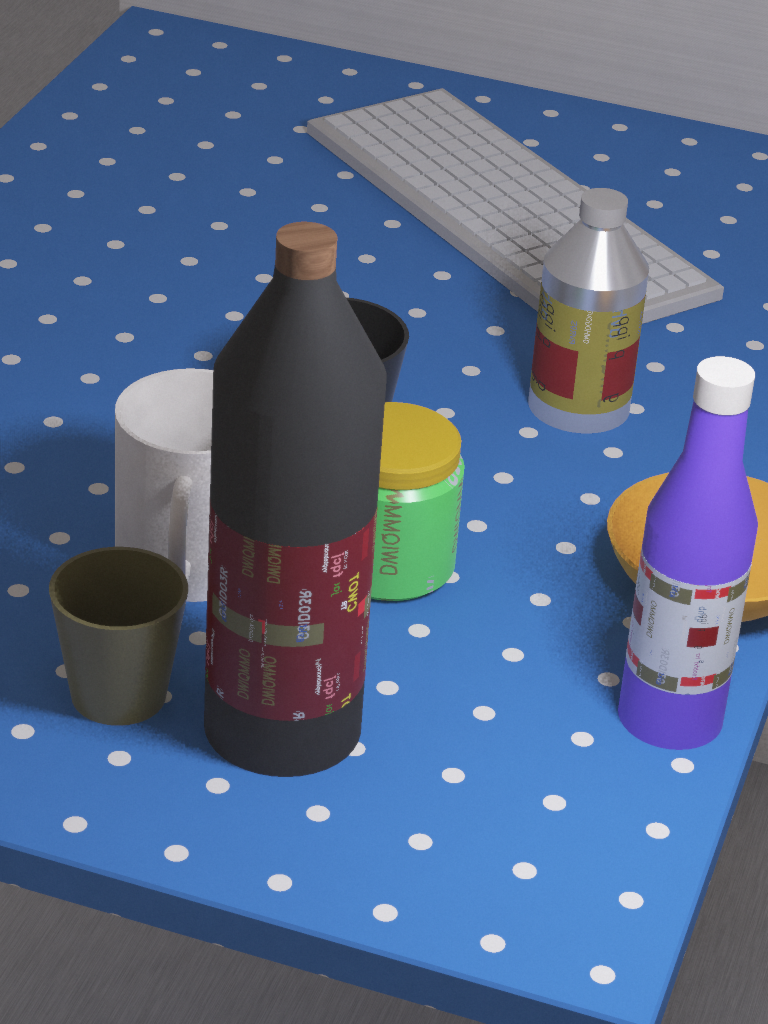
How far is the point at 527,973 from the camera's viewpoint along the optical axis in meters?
1.29

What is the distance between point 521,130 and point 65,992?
0.80 m

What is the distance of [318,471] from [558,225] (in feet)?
2.17

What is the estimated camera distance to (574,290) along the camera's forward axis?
163.9cm

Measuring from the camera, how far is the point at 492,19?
6.894 feet

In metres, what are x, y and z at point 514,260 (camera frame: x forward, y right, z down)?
(1.847, 0.094, -0.181)

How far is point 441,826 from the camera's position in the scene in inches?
54.07

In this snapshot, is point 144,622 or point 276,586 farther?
point 144,622

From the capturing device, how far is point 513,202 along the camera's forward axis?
191.9 centimetres

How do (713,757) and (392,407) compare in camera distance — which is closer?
(713,757)

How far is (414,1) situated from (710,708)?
884 millimetres

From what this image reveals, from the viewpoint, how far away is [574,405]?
1.69 meters

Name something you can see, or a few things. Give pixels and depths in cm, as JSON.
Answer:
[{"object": "bottle", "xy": [292, 519], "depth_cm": 129.9}, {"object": "cup", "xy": [118, 657], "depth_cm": 138.7}]

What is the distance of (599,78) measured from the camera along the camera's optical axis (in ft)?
6.88

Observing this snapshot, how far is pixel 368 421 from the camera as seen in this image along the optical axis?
128.7cm

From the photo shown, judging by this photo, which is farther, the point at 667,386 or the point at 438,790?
the point at 667,386

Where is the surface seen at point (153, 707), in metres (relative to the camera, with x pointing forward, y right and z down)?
(1.428, -0.128, 0.109)

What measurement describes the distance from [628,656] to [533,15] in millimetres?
816
